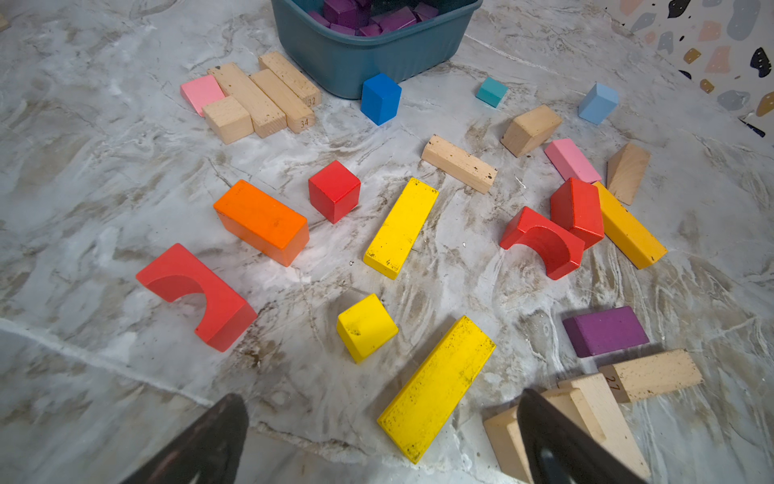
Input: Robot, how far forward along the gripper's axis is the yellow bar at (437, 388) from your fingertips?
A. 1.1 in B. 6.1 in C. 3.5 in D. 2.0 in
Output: D.
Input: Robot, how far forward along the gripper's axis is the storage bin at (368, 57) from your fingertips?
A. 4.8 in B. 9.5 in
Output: B.
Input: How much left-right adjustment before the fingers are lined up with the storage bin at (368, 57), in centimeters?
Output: Left by 1.3 cm
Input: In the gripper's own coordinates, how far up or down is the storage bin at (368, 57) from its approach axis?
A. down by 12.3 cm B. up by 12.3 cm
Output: B.
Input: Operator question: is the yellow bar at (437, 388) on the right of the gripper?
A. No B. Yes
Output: B.
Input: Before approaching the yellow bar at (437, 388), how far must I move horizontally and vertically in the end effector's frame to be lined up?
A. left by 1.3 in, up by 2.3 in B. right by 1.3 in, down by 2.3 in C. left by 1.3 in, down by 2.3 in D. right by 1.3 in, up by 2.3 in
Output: B.
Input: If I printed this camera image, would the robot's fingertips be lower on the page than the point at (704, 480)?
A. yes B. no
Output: B.
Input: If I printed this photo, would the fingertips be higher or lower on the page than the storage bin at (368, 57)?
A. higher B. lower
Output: B.
